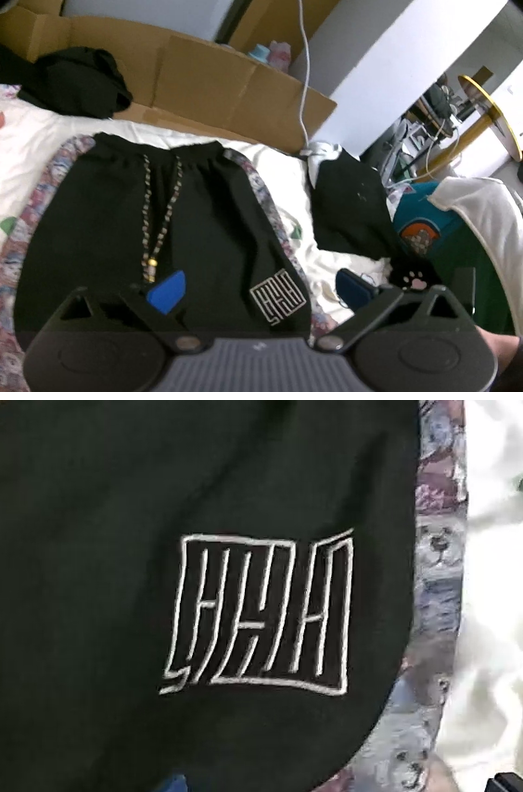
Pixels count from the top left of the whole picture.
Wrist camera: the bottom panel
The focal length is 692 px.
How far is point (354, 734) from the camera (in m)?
0.259
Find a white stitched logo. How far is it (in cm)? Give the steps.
Position in the image: (266, 617)
Endpoints: (174, 612), (352, 612)
Span in the image = 352 - 174 = 178 px
True span ≈ 7.7 cm
Distance from the camera = focal length × true span / span in the image = 692 × 7.7 / 178 = 29.9 cm
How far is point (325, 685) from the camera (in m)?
0.263
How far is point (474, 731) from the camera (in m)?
0.279
